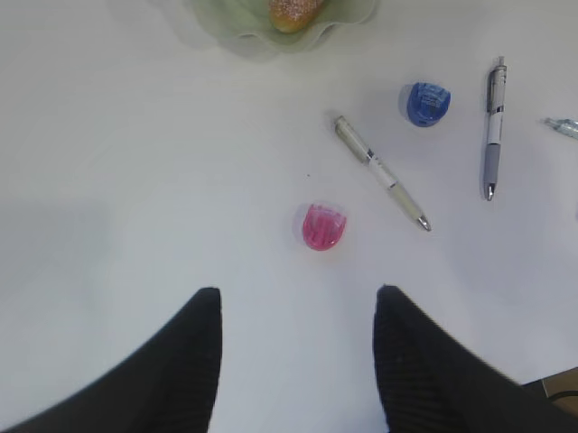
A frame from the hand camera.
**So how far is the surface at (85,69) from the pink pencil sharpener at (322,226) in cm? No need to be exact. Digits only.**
28

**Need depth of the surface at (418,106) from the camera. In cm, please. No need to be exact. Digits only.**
43

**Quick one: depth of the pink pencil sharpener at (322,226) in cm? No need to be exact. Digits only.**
41

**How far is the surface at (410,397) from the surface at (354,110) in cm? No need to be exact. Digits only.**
38

